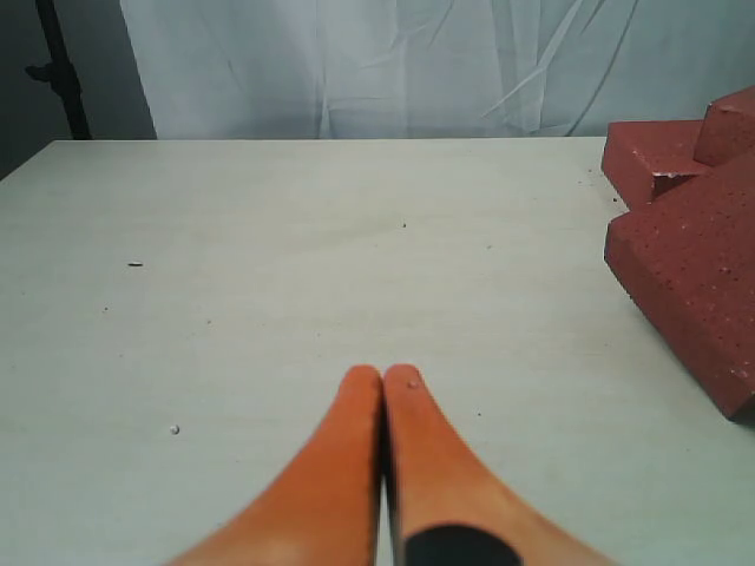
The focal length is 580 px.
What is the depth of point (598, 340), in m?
0.38
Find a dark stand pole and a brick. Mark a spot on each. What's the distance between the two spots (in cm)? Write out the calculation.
Dark stand pole: pixel (59, 71), depth ≈ 70.8 cm
Brick: pixel (727, 135), depth ≈ 46.1 cm
Offset across the image ≈ 66.9 cm
Depth offset = 70.8 − 46.1 = 24.7 cm
Total distance = √(offset across the image² + depth offset²) = √(66.9² + 24.7²) = 71.3 cm
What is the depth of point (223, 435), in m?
0.33
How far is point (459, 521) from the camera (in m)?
0.07
